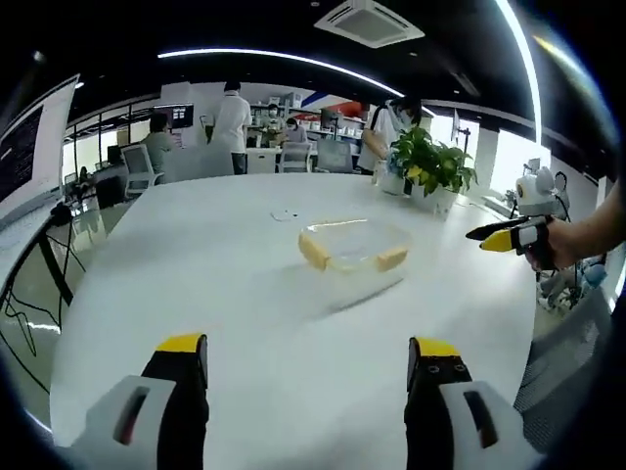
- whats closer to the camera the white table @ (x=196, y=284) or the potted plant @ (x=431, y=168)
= white table
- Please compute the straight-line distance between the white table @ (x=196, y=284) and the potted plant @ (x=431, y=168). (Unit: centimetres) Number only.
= 81.0
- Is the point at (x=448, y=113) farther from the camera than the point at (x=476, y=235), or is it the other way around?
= point at (x=448, y=113)
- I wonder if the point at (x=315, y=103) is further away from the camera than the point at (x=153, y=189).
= yes
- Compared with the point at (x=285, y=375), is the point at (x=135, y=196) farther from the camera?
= yes
